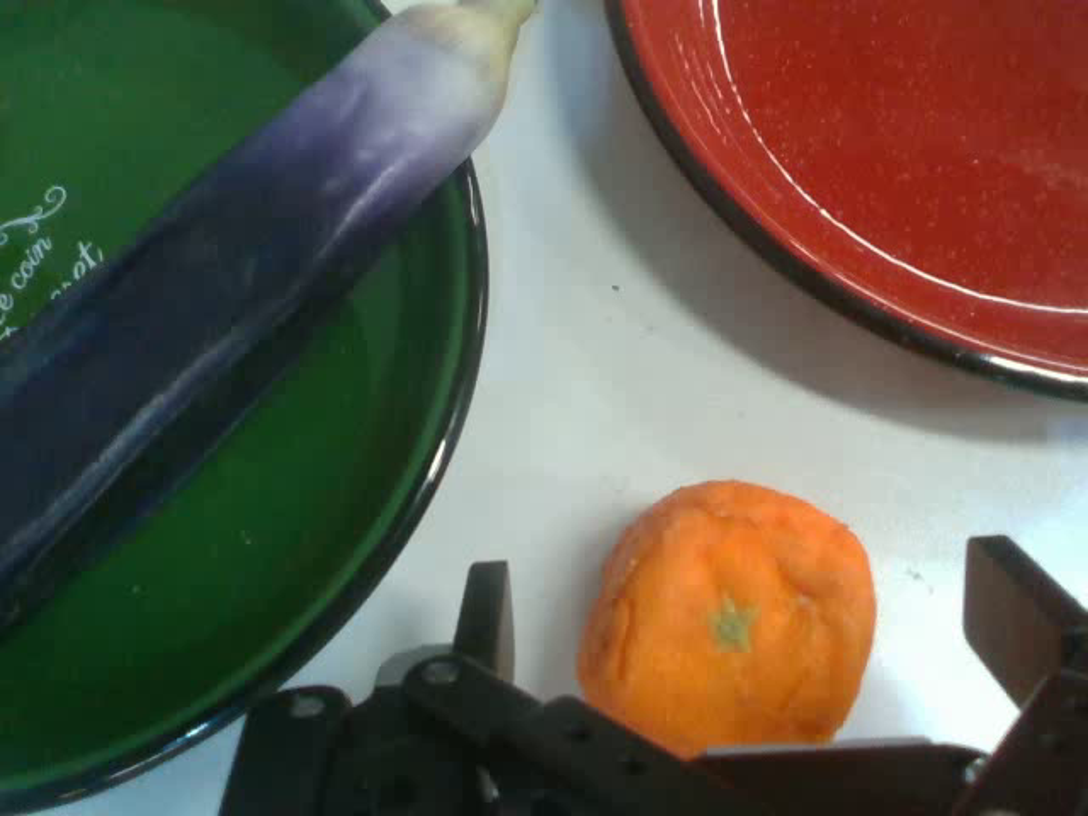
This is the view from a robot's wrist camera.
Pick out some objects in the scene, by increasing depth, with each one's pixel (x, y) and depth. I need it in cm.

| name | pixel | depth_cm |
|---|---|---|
| purple eggplant | [215, 298] | 20.1 |
| red plate | [920, 167] | 25.9 |
| green plate | [109, 109] | 26.6 |

